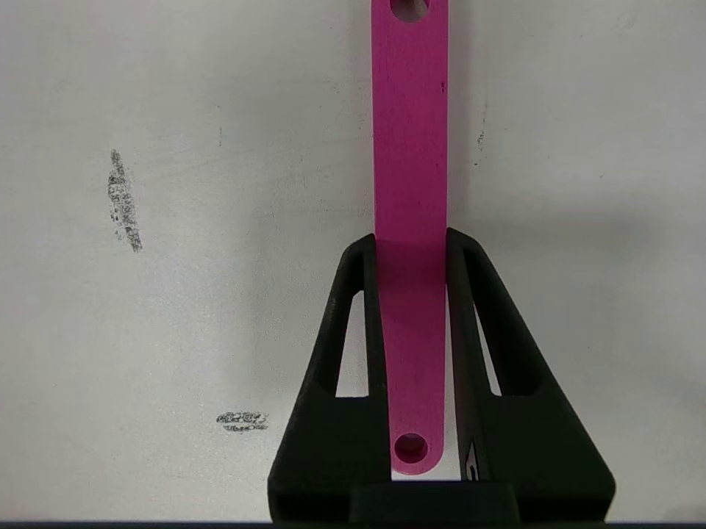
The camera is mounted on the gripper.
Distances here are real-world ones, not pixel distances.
**Quick check: how far is the point at (90, 116) from the point at (210, 280)?**
~5.1 cm

**What's the camera's distance to the point at (437, 57)?**
~13.8 cm

**Range to the loose pink bar at (409, 147)?**
~14.4 cm

**Work out how far the point at (610, 242) is from the camera's viewpoint.**
~12.3 cm

**What's the camera depth reading for the point at (682, 485)?**
~13.4 cm

**Of the point at (42, 269) and the point at (540, 426), is the latter farther from the camera? Reply YES or NO.**
NO

**What distance is the point at (210, 280) from the camera at?**
~13.1 cm

